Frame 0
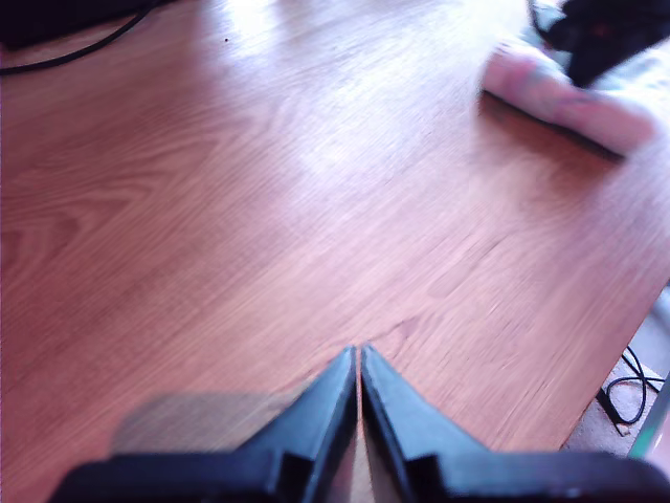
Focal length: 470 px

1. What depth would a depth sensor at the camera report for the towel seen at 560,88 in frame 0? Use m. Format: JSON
{"result_m": 0.353}
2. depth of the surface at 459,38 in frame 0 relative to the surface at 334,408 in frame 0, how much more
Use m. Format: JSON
{"result_m": 0.345}
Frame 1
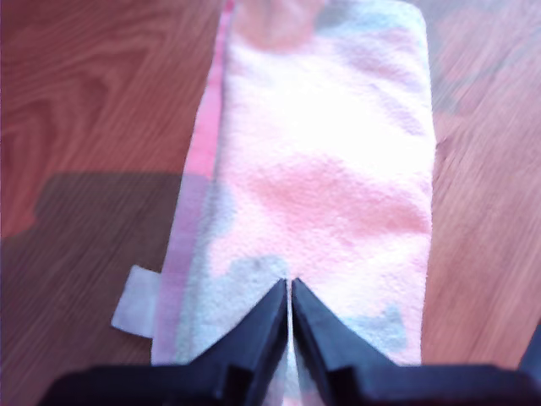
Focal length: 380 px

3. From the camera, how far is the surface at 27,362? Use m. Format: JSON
{"result_m": 0.172}
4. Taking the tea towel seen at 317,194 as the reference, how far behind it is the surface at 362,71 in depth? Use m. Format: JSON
{"result_m": 0.030}
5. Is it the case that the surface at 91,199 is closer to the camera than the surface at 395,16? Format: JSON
{"result": true}
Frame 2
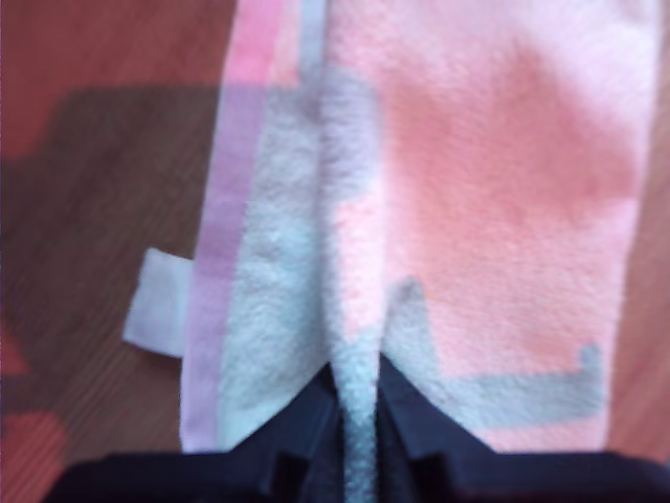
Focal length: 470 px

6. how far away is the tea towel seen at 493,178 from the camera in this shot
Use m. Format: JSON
{"result_m": 0.156}
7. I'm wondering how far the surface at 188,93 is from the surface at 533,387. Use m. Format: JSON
{"result_m": 0.148}
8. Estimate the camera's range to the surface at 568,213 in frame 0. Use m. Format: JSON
{"result_m": 0.330}
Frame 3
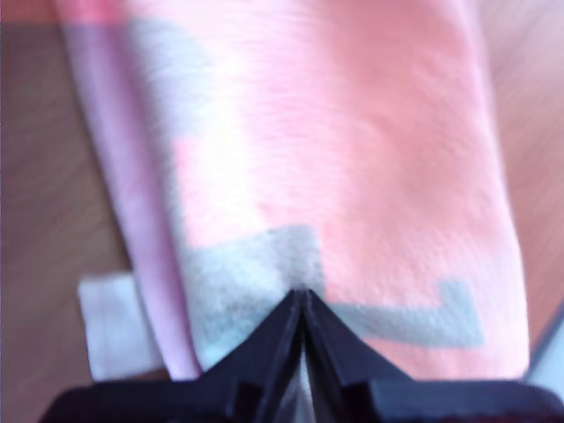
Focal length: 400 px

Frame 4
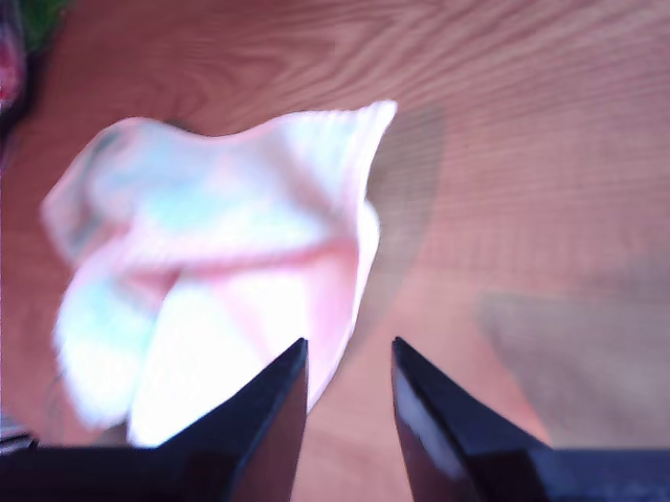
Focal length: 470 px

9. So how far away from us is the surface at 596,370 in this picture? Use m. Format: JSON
{"result_m": 0.145}
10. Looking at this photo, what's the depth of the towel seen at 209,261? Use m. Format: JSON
{"result_m": 0.240}
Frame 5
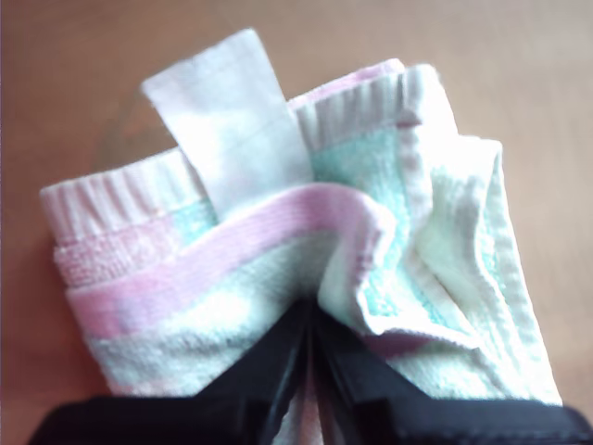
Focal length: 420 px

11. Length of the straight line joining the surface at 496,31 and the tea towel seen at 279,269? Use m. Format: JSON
{"result_m": 0.093}
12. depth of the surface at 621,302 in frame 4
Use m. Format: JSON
{"result_m": 0.143}
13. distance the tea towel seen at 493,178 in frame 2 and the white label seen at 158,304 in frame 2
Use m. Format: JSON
{"result_m": 0.115}
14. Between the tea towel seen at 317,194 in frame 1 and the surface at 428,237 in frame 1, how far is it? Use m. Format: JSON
{"result_m": 0.061}
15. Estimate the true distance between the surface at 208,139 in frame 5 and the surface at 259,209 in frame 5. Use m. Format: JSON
{"result_m": 0.022}
